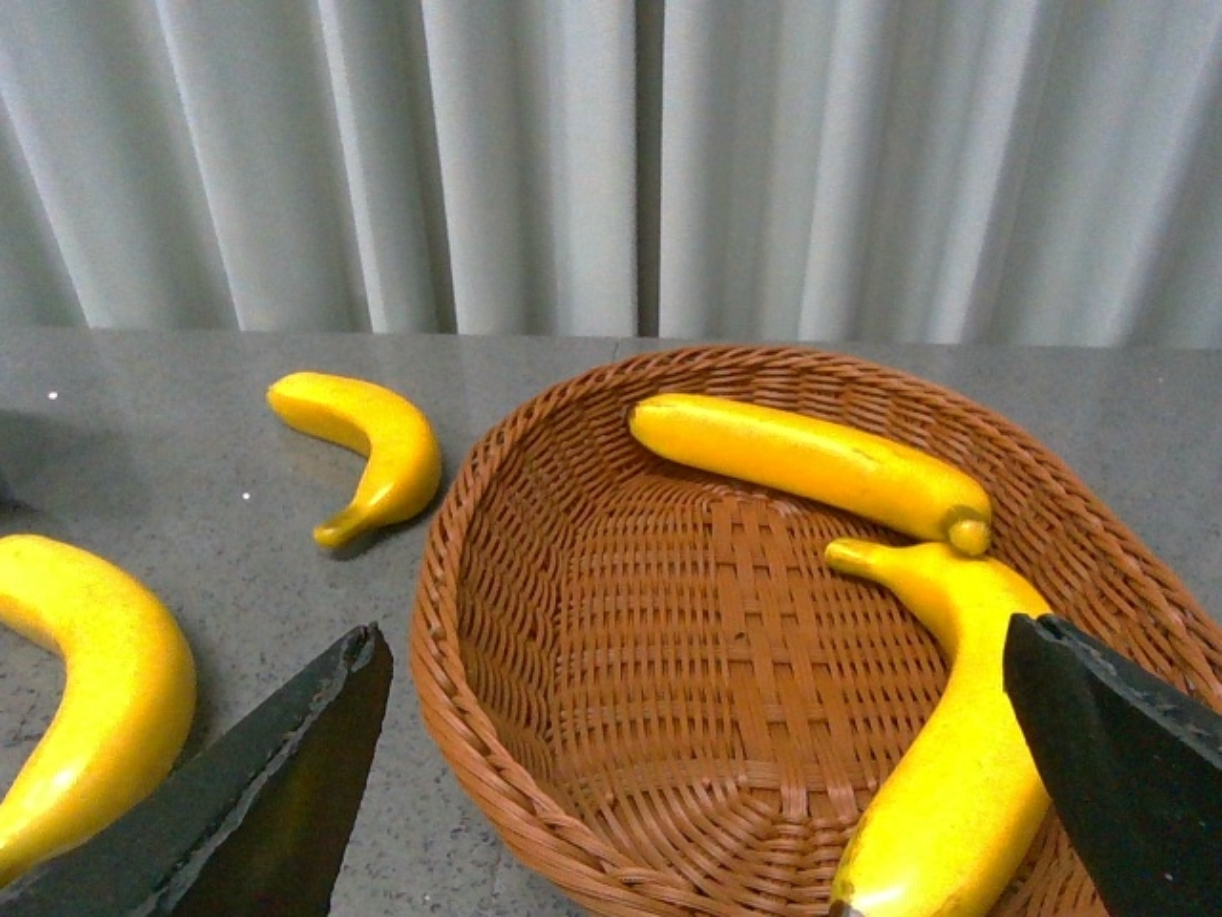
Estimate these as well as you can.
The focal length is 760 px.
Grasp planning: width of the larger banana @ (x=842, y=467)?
3.8 cm

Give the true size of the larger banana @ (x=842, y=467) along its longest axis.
17.4 cm

